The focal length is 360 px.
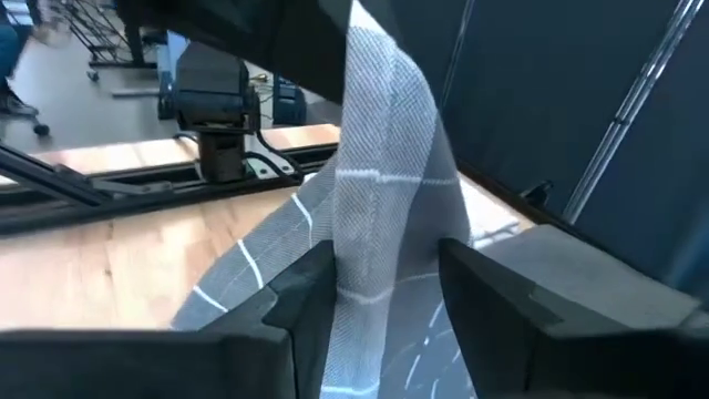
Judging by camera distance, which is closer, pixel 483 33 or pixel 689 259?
pixel 689 259

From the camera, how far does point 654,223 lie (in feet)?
3.990

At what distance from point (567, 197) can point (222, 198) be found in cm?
141.7

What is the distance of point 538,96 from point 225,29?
158.8cm

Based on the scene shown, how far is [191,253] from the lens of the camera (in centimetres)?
36.6

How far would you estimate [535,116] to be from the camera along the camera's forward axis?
145.9 centimetres

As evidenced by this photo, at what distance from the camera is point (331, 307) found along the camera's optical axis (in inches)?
3.88

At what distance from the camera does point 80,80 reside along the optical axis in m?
2.444

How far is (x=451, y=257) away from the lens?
0.312 feet

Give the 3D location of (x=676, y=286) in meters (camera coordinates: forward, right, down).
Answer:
(1.204, 1.092, 0.290)

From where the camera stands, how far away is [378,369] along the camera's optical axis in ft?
0.369

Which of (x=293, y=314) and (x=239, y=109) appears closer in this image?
(x=293, y=314)

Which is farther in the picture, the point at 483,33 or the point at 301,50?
the point at 483,33

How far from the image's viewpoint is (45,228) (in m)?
0.365

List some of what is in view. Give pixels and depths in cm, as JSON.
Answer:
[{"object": "towel", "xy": [377, 222], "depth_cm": 9.3}]

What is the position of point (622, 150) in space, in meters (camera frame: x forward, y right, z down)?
(1.244, 0.939, -0.177)

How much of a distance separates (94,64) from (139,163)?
2755mm

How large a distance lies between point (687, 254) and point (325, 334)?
154.0cm
